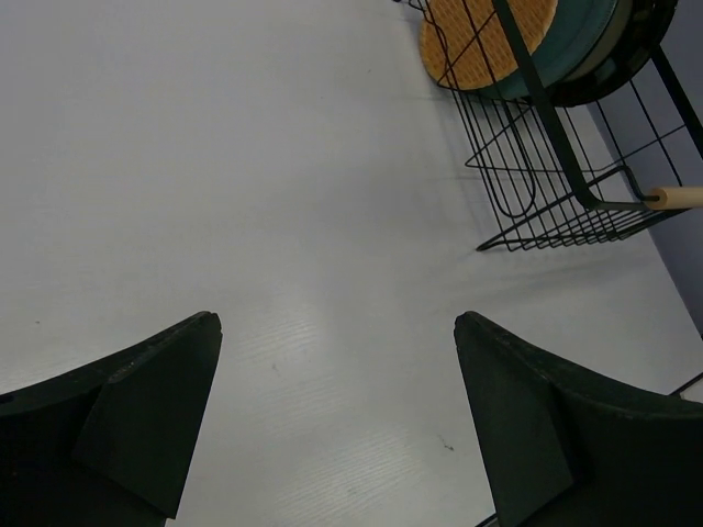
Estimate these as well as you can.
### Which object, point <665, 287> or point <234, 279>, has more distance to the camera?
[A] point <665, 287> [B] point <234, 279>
A

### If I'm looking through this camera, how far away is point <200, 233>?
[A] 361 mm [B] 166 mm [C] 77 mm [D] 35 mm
A

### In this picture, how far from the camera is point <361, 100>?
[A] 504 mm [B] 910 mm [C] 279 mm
A

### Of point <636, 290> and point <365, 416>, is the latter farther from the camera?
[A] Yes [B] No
B

